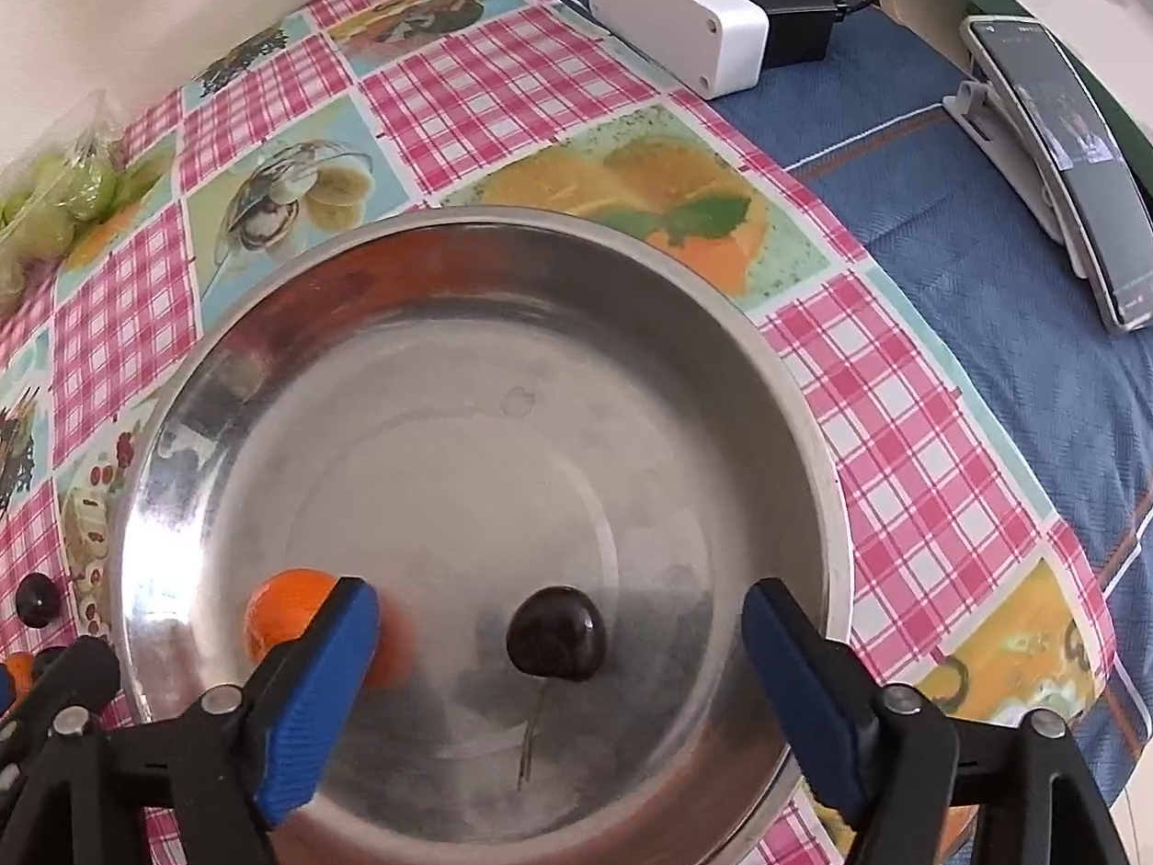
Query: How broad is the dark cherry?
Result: 2.6 centimetres
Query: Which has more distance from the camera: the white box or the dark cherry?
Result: the white box
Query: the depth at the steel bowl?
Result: 17.6 centimetres
